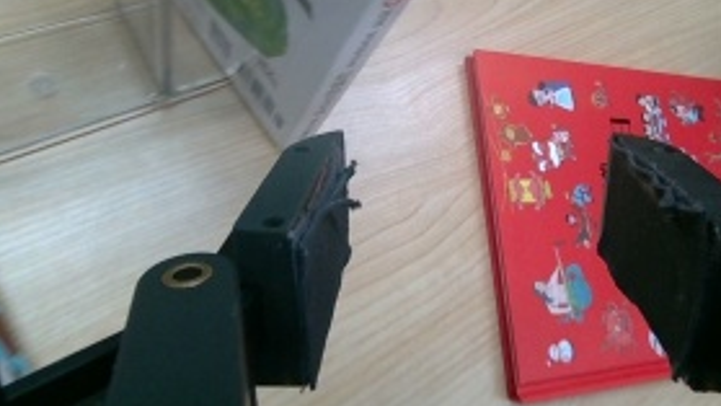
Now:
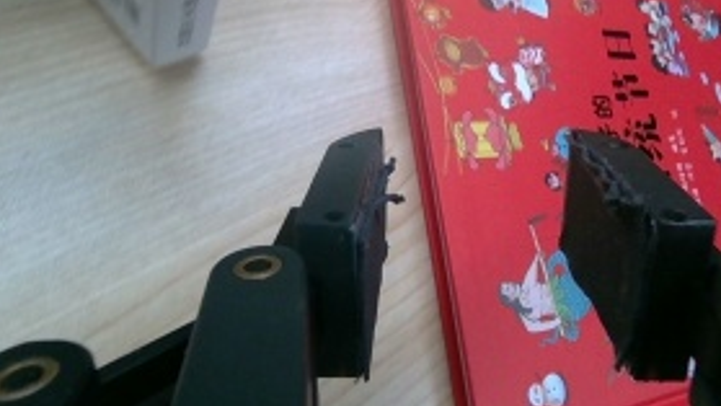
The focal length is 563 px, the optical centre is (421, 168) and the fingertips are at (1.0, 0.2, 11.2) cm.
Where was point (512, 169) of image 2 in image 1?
[545, 211]
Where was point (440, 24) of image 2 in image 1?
[503, 116]
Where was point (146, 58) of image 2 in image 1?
[279, 143]
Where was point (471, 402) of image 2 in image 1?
[513, 351]
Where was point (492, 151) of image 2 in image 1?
[532, 198]
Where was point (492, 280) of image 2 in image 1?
[529, 279]
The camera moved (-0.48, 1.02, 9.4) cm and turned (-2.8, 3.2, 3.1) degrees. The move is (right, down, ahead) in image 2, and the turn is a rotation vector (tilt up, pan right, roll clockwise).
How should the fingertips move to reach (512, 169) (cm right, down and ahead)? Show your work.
In image 1: (545, 211)
Lens distortion: small
With the camera's turn undone = (545, 211) rotated by (2.8, -3.2, -3.1) degrees = (514, 177)
Shift in y = 177 - 169 = 8 px, too small to triangulate
Depth ~ 18.5 cm
Right of the camera = (x - centre x) * depth / focal length = (512 - 421) * 18.5 / 563 = 3.0 cm
Down from the camera = (y - centre y) * depth / focal length = (169 - 168) * 18.5 / 563 = 0.0 cm
From the fingertips = (right, down, depth) - fingertips = (3.0, 0.0, 18.5) - (1.0, 0.2, 11.2) = (2.0, -0.2, 7.3) cm
Between the fingers? no
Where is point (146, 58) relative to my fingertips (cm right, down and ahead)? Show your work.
In image 1: (279, 143)
Lens distortion: small
With the camera's turn undone = (279, 143) rotated by (2.8, -3.2, -3.1) degrees = (243, 123)
Shift in x = 243 - 146 = 97 px
Pixels from centre = 243 - 421 = -178 px
Depth = (focal length * move right - pixels from centre * move ahead) / shift = (563 * (-0.48) - (-178) * 9.4) / 97 = (-270.24 - (-1673.2)) / 97 = 1402.96 / 97 = 14.5 cm
Right of the camera = (x - centre x) * depth / focal length = (146 - 421) * 14.5 / 563 = -7.1 cm
Down from the camera = (y - centre y) * depth / focal length = (58 - 168) * 14.5 / 563 = -2.8 cm
From the fingertips = (right, down, depth) - fingertips = (-7.1, -2.8, 14.5) - (1.0, 0.2, 11.2) = (-8.1, -3.0, 3.3) cm
Between the fingers? no
